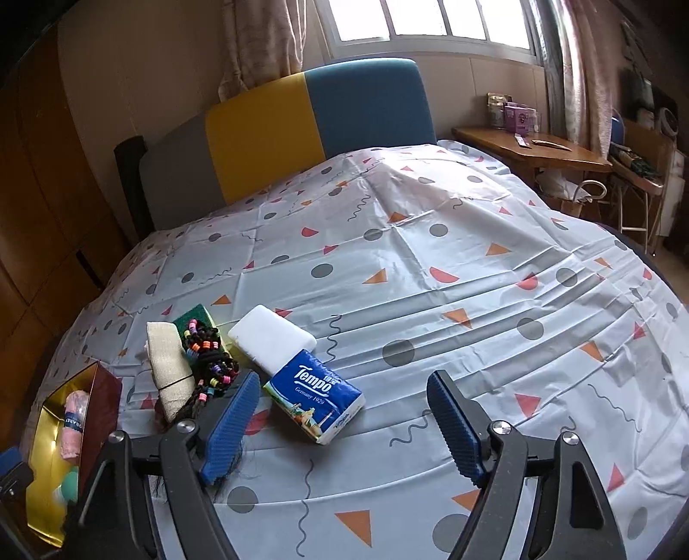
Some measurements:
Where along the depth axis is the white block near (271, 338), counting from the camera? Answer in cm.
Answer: Approximately 26 centimetres
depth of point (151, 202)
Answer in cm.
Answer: Approximately 81 centimetres
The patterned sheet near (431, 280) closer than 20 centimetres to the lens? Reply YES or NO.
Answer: NO
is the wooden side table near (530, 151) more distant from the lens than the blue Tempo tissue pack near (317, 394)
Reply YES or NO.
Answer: YES
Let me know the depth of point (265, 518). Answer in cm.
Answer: Approximately 15 centimetres
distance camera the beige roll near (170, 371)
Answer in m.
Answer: Approximately 0.21 metres
